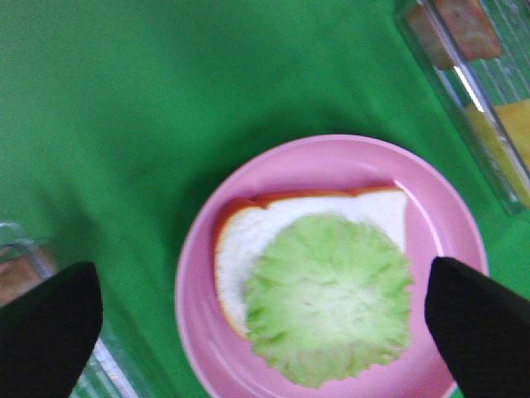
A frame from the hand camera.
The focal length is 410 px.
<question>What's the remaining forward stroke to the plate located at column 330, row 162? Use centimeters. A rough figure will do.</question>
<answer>16 centimetres</answer>
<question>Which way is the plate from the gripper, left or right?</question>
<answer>right</answer>
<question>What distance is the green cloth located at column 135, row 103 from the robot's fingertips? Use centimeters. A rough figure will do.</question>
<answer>19 centimetres</answer>
